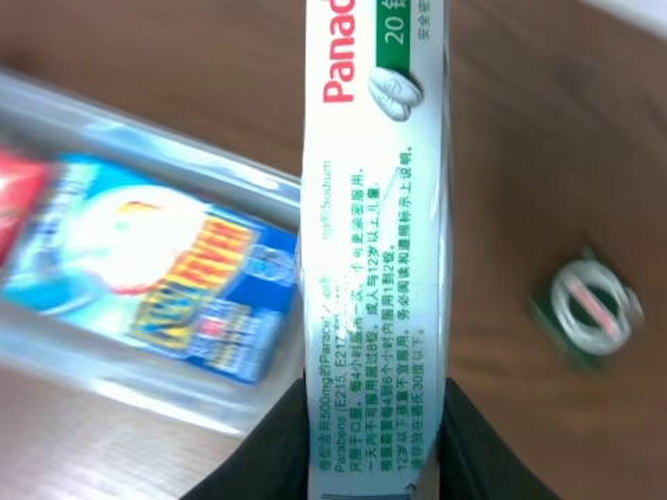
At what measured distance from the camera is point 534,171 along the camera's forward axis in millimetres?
352

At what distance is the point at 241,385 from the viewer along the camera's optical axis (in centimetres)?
31.6

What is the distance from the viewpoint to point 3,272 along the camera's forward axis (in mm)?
300

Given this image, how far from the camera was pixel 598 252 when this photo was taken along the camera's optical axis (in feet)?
1.12

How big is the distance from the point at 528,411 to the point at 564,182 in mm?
183

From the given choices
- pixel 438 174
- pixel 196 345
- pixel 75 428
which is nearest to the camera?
pixel 438 174

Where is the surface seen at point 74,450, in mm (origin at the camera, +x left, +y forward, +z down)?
(171, 314, 134)

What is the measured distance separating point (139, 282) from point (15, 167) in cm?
10.9

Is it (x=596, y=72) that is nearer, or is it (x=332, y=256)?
(x=332, y=256)

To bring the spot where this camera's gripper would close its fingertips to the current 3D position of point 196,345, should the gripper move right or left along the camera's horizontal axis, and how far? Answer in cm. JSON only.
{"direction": "left", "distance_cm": 9.4}

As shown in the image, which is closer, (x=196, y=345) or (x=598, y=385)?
(x=196, y=345)

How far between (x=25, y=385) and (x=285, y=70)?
29.2 centimetres

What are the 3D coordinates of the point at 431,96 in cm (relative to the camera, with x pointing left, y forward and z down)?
(-1.7, 7.6, -2.6)

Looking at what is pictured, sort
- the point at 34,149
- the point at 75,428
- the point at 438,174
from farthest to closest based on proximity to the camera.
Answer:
the point at 34,149
the point at 75,428
the point at 438,174

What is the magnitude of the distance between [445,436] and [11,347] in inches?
13.61

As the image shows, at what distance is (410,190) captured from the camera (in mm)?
76

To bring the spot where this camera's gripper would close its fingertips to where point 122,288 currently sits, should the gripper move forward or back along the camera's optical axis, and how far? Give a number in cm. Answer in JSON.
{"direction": "forward", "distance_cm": 20.6}

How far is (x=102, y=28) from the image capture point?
365mm

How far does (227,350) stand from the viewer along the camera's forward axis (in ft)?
0.96

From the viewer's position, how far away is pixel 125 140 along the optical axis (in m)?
0.35

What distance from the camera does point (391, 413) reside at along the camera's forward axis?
77 millimetres

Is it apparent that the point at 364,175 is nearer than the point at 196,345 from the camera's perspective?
Yes

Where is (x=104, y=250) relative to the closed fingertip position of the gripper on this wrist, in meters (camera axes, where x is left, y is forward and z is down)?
(0.155, 0.210, -0.034)

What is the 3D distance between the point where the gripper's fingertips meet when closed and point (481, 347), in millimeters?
259

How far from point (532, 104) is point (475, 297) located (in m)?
0.17

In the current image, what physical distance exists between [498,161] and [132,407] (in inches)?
12.80

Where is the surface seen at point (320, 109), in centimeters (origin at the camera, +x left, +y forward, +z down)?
(0.2, 7.9, -2.5)
